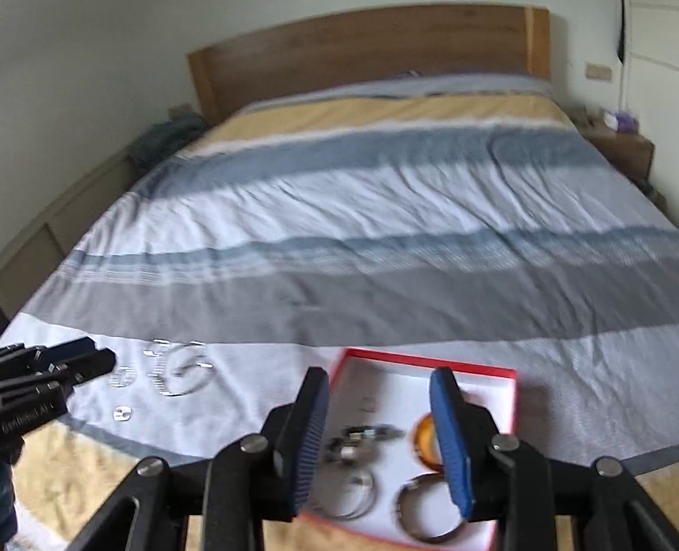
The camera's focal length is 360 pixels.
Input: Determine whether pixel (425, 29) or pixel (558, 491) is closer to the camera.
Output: pixel (558, 491)
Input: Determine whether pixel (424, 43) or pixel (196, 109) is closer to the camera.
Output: pixel (424, 43)
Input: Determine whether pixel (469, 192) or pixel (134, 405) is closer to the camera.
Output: pixel (134, 405)
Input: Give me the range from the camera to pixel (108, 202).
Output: 1.64 m
